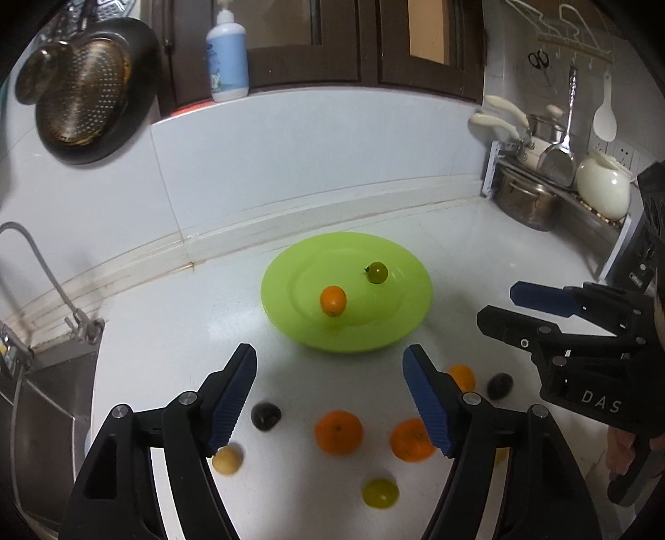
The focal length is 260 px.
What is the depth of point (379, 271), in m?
0.329
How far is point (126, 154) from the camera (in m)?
0.246
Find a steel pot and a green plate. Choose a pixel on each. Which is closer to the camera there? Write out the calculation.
Steel pot: at (525, 199), depth ≈ 44.1 cm
Green plate: at (379, 314), depth ≈ 29.9 cm
Compare the depths: 29.9 < 44.1
Answer: green plate
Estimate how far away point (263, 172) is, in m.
0.367
